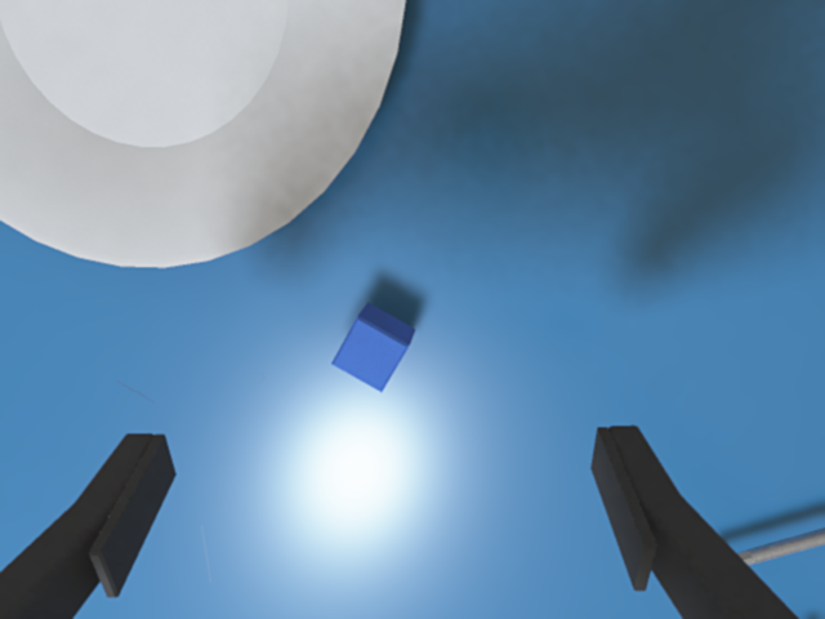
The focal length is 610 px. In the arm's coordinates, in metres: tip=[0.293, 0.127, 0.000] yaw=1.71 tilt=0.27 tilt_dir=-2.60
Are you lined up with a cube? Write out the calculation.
Cube: at (374, 347)
Where the gripper would land: (410, 365)
Error right in the image ≈ -0.008 m
Error up in the image ≈ 0.012 m
Image right, in the arm's axes = (cos(yaw), sin(yaw)) = (cos(1.71), sin(1.71)) = (-0.139, 0.990)
Image up, in the arm's axes = (-sin(yaw), cos(yaw)) = (-0.990, -0.139)
Move = error right * image right + error up * image up = -0.008 * (-0.139, 0.990) + 0.012 * (-0.990, -0.139) = (-0.011, -0.010) m
Goal = tip + move = (0.293, 0.127) + (-0.011, -0.010) = (0.282, 0.117) m
Length of the move = sqrt((-0.011)^2 + (-0.010)^2) = 0.015 m
Lined up (within 0.02 m)? 0.015 < 0.02, so yes
